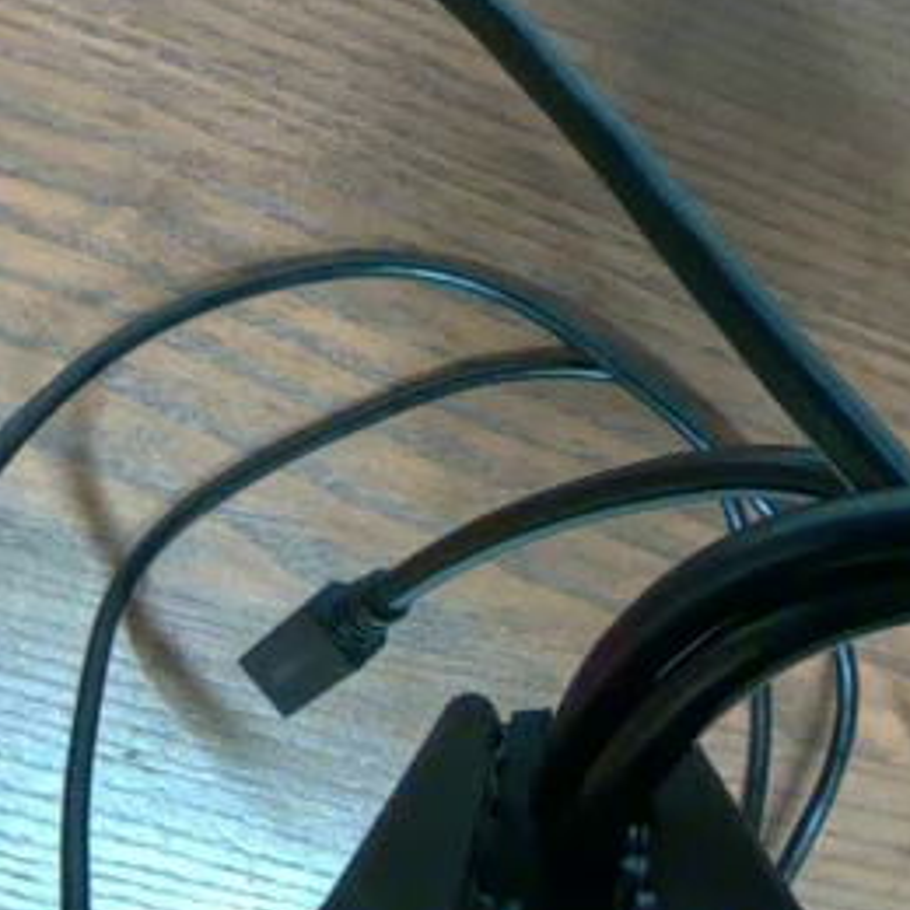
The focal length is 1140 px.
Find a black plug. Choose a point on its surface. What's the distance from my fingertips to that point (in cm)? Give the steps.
Where the fingertips would meet: pixel (553, 765), depth: about 9.5 cm
Black plug: pixel (327, 642), depth: about 22.9 cm
Forward = object depth - fingertip depth = 22.9 - 9.5 = 13.4 cm
Right of the fingertips: about -4.7 cm
Down from the fingertips: about 2.3 cm
Total distance = sqrt(forward^2 + right^2 + down^2) = sqrt(13.4^2 + (-4.7)^2 + 2.3^2) = 14.4 cm
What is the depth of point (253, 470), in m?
0.229
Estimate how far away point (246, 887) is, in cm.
22.2
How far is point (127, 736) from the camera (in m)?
0.220
